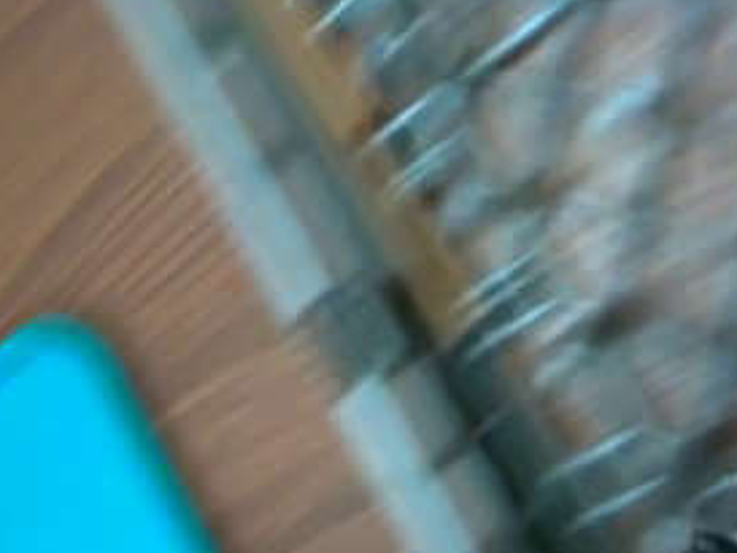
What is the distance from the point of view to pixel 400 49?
0.353 metres

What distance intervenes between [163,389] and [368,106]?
0.172m

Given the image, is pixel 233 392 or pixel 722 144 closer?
pixel 722 144

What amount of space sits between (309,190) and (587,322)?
114mm

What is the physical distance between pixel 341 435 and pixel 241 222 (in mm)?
140

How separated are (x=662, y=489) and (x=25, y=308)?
0.320 meters

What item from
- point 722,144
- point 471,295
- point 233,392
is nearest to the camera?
point 722,144

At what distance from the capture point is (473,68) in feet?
1.124

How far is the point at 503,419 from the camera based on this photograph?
35.0cm

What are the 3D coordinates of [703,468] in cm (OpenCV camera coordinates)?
(11.5, 6.7, 32.6)

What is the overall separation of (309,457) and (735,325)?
18.0cm

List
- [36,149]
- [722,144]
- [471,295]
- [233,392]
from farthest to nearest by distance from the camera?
[36,149], [233,392], [471,295], [722,144]

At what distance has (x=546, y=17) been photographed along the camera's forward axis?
330 mm

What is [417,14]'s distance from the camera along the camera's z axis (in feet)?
1.145

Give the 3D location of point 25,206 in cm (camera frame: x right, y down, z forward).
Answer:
(-18.5, -3.8, 45.1)

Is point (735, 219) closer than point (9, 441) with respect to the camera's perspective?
Yes

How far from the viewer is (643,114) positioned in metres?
0.323

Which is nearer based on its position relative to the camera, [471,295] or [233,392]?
[471,295]

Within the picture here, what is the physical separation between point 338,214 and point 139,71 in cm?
16.0

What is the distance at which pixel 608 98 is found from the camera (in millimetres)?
326

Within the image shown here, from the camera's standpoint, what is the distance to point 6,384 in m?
0.457

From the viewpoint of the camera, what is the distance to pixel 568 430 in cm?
34.2

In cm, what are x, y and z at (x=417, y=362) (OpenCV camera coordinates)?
(1.5, 2.8, 29.1)
